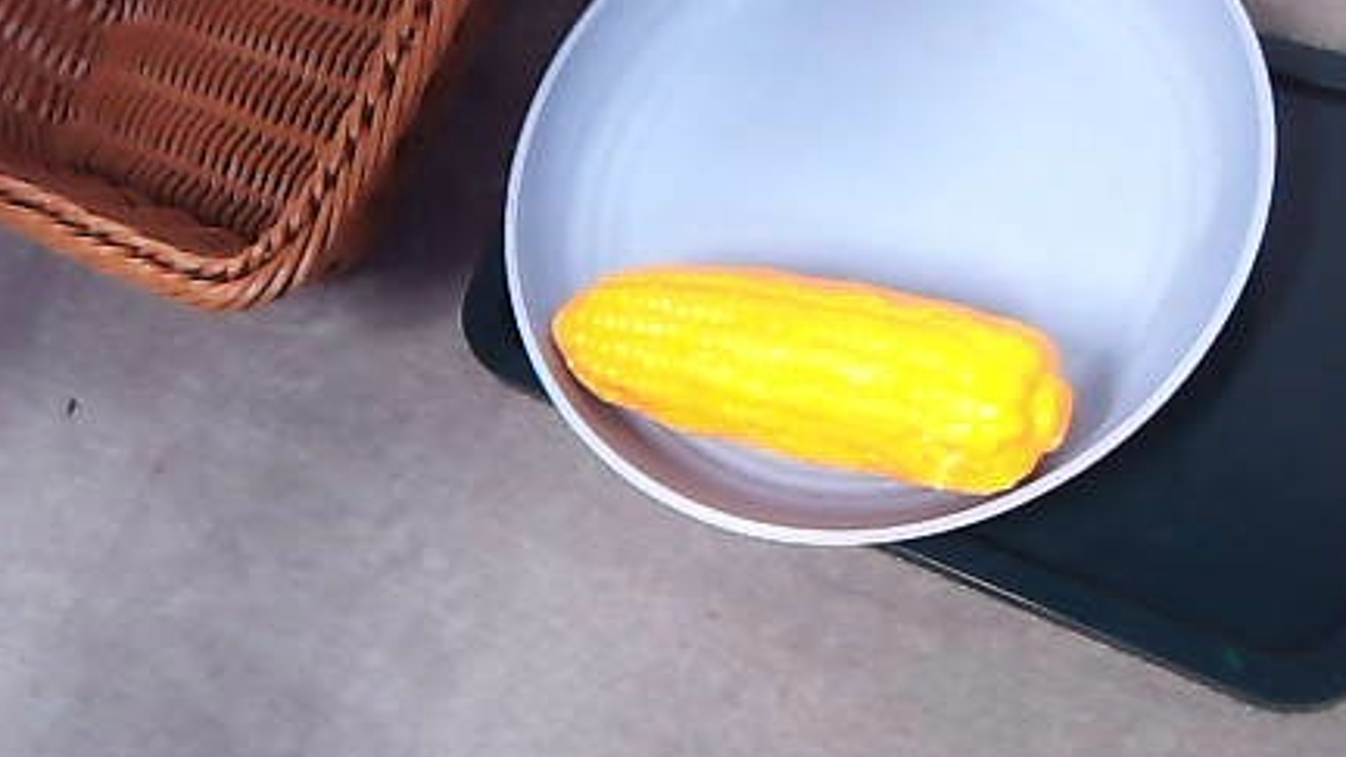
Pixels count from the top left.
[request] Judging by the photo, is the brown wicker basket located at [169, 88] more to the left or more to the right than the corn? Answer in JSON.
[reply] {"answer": "left"}
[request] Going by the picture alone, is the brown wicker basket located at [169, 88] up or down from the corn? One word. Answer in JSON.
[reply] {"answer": "up"}
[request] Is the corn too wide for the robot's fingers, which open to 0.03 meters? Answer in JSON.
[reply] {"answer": true}
